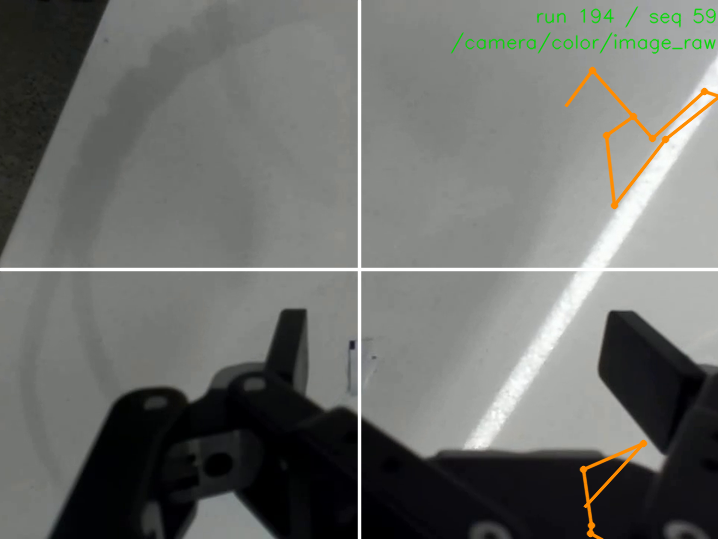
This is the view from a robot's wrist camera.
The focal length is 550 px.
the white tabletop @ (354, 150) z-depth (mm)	186
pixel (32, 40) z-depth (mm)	994
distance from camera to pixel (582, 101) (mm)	187
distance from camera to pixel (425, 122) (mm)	185
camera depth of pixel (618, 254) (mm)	199
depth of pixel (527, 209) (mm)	194
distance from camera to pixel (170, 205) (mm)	187
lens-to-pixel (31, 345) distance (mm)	195
